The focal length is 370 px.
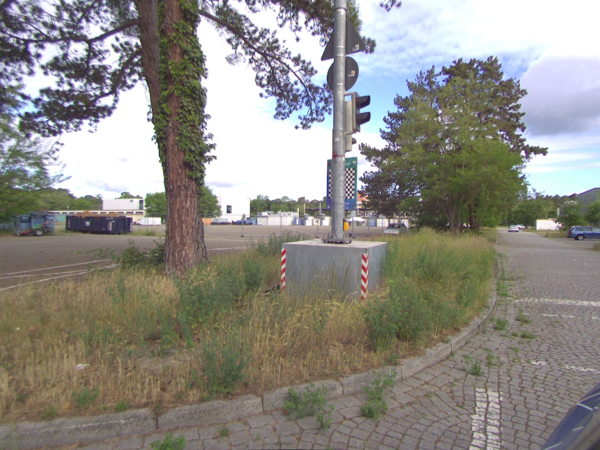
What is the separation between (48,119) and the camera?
10153mm

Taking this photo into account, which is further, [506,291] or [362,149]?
[362,149]

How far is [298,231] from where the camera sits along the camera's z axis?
1068 centimetres

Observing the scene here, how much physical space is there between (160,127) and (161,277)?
275 cm

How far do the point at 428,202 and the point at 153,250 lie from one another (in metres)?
34.4

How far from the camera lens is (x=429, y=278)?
6.93m

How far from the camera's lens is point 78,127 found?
40.5 feet

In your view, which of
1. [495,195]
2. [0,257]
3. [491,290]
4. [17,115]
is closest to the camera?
[491,290]

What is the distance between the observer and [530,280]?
10546mm

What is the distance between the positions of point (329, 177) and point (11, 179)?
75.7 feet

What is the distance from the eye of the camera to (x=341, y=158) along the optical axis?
6182 mm

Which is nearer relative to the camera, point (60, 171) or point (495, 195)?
point (60, 171)

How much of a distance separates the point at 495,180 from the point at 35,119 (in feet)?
96.9

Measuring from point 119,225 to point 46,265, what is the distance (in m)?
24.4

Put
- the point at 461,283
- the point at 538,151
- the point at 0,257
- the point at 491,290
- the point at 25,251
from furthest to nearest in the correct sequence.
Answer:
1. the point at 538,151
2. the point at 25,251
3. the point at 0,257
4. the point at 491,290
5. the point at 461,283

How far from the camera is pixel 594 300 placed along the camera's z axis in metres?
7.66

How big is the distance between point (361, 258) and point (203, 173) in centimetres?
370

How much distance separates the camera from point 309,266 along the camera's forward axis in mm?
5761

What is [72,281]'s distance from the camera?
744cm

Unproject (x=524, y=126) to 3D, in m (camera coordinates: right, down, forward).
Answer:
(24.06, -10.16, 40.42)

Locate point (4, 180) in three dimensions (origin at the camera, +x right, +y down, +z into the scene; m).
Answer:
(-17.21, -2.50, 21.19)

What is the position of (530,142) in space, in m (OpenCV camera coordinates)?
(24.81, -8.53, 40.65)

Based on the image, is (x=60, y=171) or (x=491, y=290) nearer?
(x=491, y=290)
